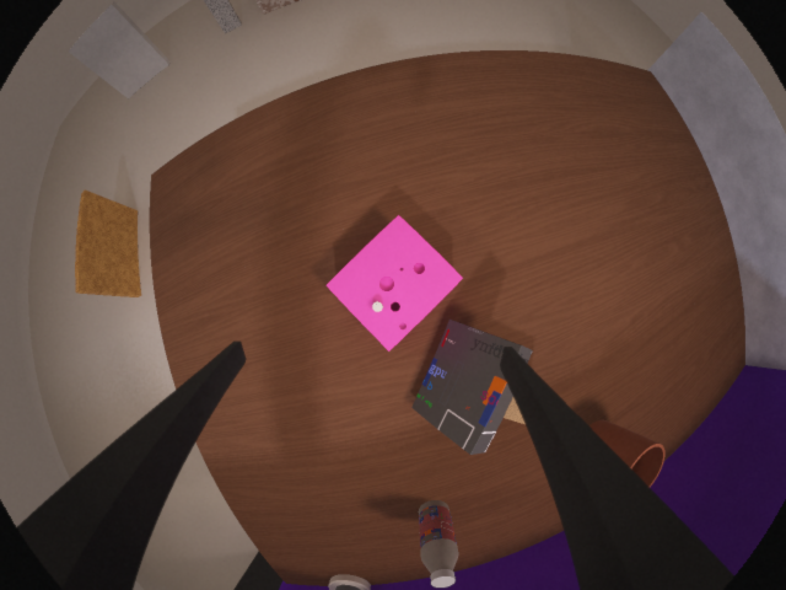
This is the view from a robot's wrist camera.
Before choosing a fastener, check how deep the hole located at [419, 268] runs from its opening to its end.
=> about 0.008m
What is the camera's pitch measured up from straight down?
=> about 4 deg
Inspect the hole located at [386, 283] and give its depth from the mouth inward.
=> about 0.006m
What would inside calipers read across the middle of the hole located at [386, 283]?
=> about 0.018m
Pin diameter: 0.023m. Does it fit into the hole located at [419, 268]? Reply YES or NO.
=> NO
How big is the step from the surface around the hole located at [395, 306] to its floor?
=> about 0.020m
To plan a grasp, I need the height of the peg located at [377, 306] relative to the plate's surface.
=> about 0.009m
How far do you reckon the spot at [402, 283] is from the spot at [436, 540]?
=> about 0.352m
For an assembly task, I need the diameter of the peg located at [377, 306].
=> about 0.011m
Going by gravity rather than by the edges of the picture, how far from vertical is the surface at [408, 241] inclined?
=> about 90 deg
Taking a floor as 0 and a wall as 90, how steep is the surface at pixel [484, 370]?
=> about 54 deg
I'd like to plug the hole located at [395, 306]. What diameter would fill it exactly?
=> about 0.012m
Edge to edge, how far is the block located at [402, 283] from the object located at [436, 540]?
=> about 0.274m
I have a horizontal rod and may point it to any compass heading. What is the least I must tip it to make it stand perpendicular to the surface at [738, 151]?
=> about 0 deg
